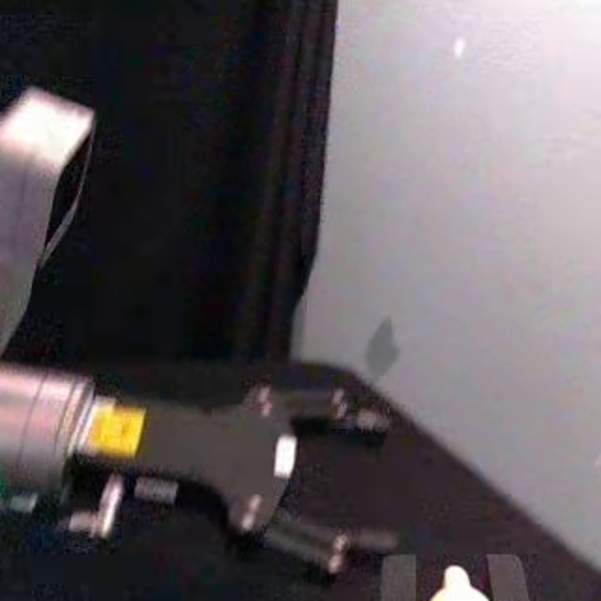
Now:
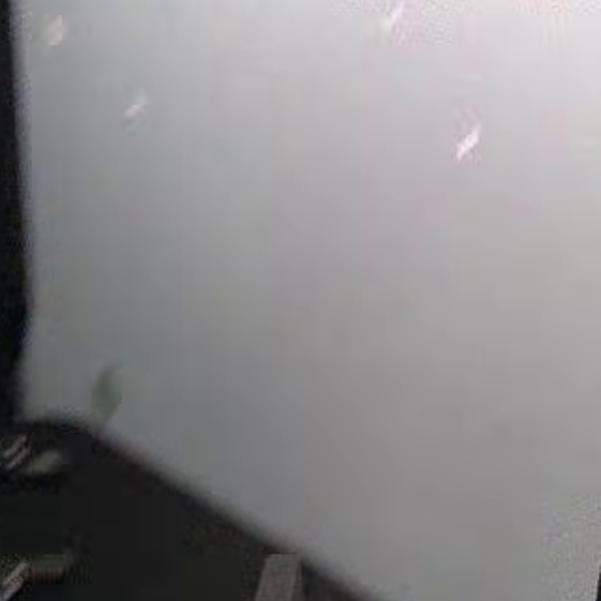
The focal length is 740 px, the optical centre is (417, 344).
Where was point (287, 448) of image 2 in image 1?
[589, 438]
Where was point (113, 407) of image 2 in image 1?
[389, 362]
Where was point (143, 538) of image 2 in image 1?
[420, 507]
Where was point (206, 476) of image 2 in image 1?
[483, 451]
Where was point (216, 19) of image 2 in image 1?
out of view
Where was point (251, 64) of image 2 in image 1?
out of view
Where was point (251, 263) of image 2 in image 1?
[575, 224]
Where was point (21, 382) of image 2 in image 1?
[295, 324]
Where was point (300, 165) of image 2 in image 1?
out of view
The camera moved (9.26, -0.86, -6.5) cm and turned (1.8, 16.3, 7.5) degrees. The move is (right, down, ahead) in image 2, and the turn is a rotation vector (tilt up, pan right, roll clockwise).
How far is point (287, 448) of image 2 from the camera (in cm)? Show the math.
Match in image 1: (589, 438)
Lens distortion: small
With the camera's turn undone = (589, 438) rotated by (-1.8, -16.3, -7.5) degrees = (388, 450)
Shift in x = 388 - 287 = 101 px
Pixels from centre = 388 - 417 = -29 px
Depth = (focal length * move right - pixels from centre * move ahead) / shift = (740 * 9.26 - (-29) * (-6.5)) / 101 = (6852.4 - 188.5) / 101 = 6663.9 / 101 = 66.0 cm
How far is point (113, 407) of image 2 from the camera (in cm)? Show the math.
Match in image 1: (389, 362)
Lens distortion: small
With the camera's turn undone = (389, 362) rotated by (-1.8, -16.3, -7.5) degrees = (175, 405)
Shift in x = 175 - 113 = 62 px
Pixels from centre = 175 - 417 = -242 px
Depth = (focal length * move right - pixels from centre * move ahead) / shift = (740 * 9.26 - (-242) * (-6.5)) / 62 = (6852.4 - 1573) / 62 = 5279.4 / 62 = 85.2 cm
